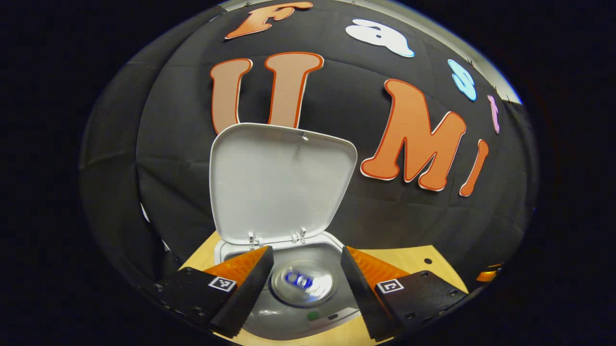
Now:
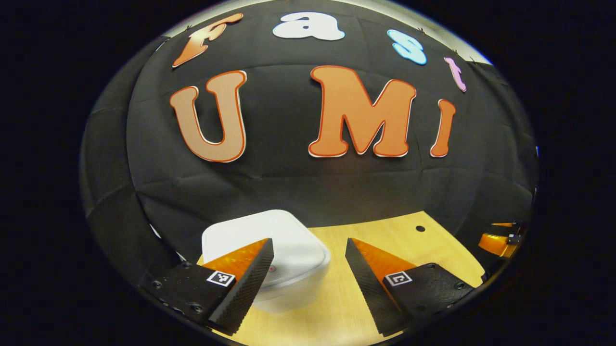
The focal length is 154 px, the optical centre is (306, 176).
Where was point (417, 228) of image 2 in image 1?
[425, 260]
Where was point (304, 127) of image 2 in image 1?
[362, 140]
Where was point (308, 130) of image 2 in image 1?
[364, 144]
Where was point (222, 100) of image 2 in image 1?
[281, 82]
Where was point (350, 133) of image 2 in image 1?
[405, 158]
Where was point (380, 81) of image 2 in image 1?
[440, 111]
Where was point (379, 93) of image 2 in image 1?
[439, 123]
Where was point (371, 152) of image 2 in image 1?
[415, 182]
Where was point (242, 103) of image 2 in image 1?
[305, 92]
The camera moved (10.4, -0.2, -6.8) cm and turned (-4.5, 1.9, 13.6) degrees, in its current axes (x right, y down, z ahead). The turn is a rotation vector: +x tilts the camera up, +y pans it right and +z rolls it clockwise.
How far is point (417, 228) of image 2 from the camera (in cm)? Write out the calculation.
Same point in image 1: (425, 260)
Lens distortion: too large to triangulate
Depth by eye ≈ 59.5 cm
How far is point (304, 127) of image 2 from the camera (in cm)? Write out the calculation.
Same point in image 1: (362, 140)
Lens distortion: too large to triangulate
Depth by eye ≈ 41.3 cm
